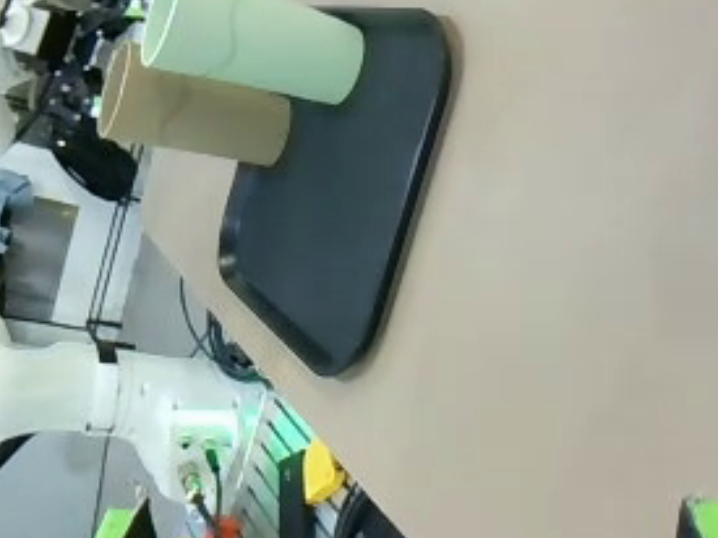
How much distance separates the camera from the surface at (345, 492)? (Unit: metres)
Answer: It's 0.92 m away.
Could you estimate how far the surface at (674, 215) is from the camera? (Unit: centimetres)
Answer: 41 cm.
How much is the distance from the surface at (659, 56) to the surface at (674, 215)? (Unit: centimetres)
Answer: Around 8 cm, point to point.
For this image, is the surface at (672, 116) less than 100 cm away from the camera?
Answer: Yes
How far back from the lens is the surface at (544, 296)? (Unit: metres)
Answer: The depth is 0.48 m.
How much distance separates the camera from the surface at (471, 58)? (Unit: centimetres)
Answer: Estimated at 59 cm.
